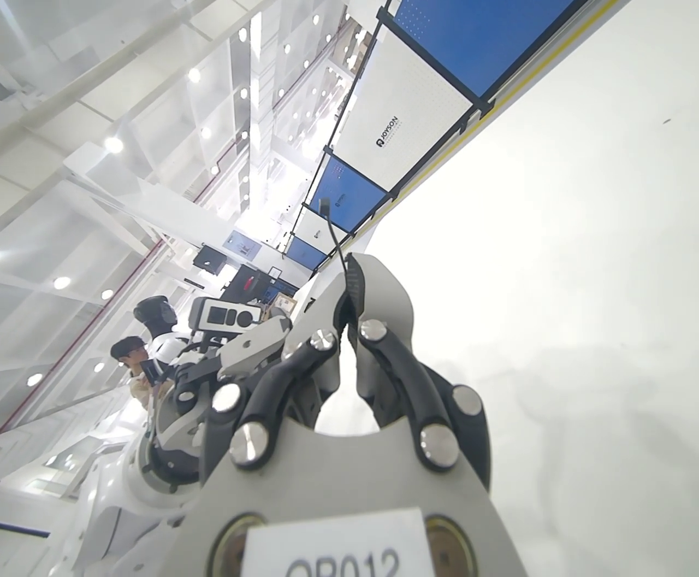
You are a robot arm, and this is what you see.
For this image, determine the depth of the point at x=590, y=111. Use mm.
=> 221 mm
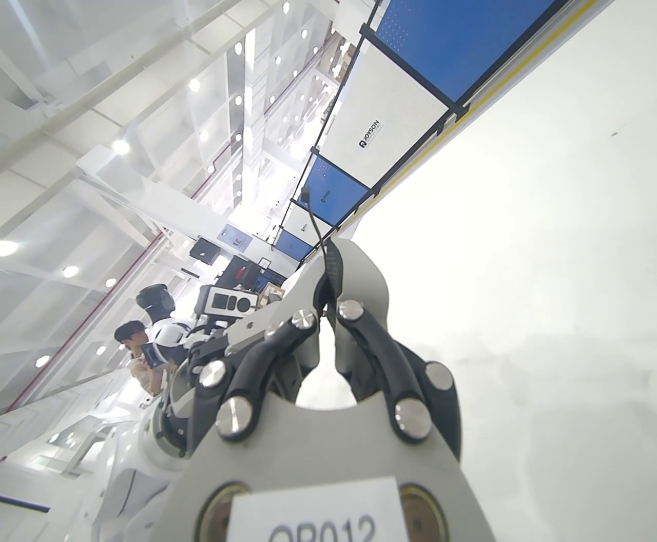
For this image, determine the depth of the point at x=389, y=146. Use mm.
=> 2200 mm
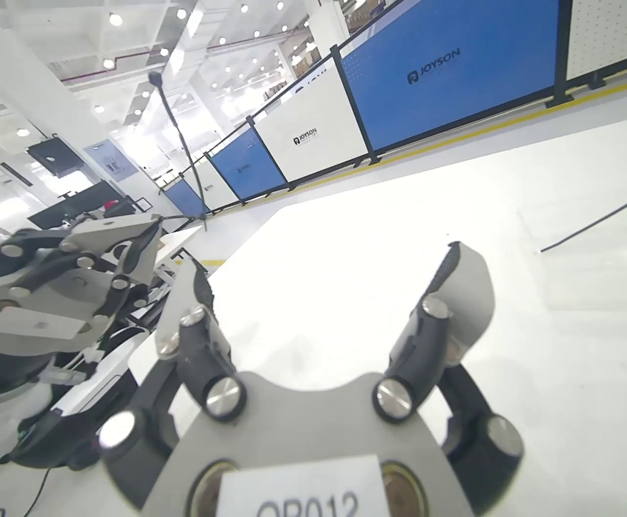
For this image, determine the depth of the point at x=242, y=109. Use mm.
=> 5081 mm
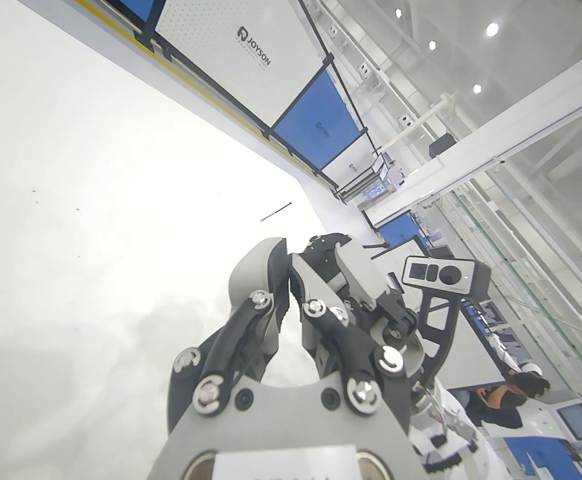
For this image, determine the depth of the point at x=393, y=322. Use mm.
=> 145 mm
